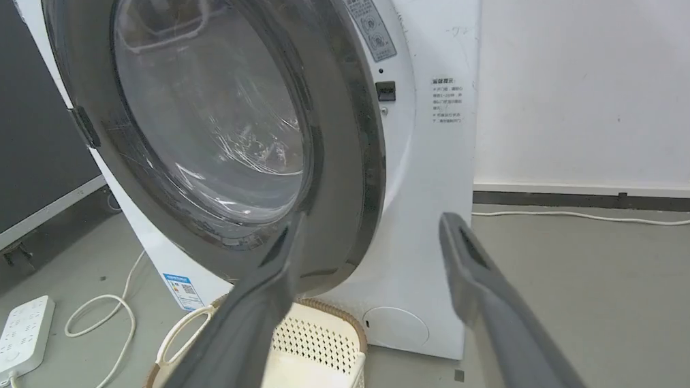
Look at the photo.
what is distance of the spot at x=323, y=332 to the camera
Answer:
Estimated at 0.569 m.
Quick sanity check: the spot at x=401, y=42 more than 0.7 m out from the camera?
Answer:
Nope.
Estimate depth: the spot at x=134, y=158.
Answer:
It's 0.505 m away.
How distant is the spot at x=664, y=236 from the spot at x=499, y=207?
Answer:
Best guess: 0.383 m.
